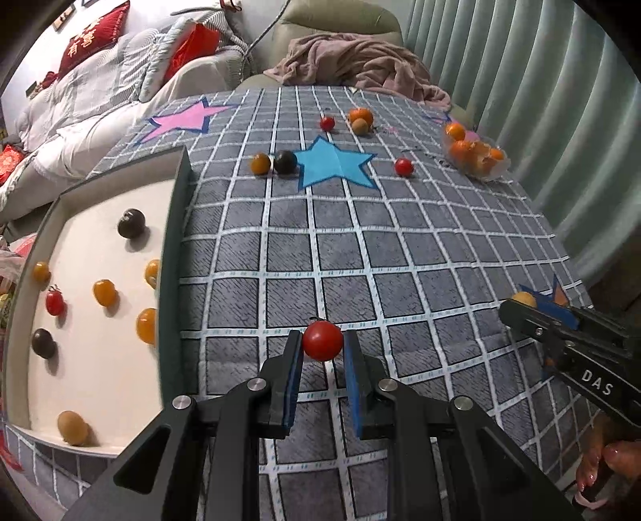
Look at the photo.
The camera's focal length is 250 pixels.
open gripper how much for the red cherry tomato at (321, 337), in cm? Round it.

2 cm.

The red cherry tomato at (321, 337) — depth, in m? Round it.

0.11 m.

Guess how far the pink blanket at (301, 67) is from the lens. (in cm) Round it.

66 cm.

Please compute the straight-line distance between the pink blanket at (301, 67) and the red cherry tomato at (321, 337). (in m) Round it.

0.94 m.

